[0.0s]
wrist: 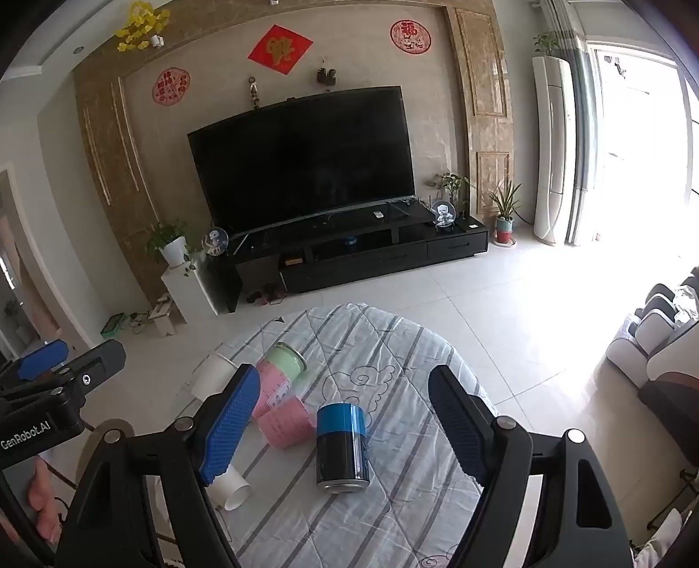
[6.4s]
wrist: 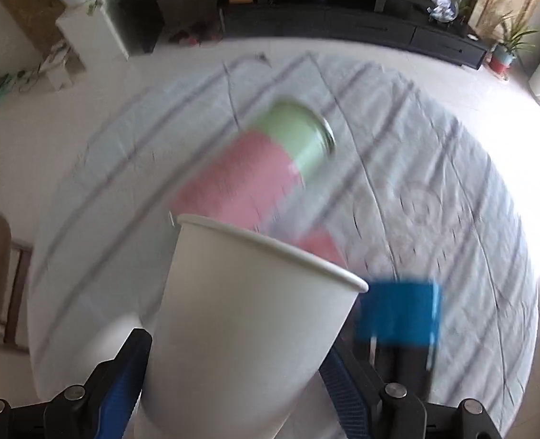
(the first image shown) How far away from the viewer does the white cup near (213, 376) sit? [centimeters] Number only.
39.8

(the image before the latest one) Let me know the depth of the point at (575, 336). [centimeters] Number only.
115.7

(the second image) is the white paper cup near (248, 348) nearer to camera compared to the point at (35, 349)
Yes.

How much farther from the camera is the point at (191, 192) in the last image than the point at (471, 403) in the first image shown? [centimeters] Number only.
11.2

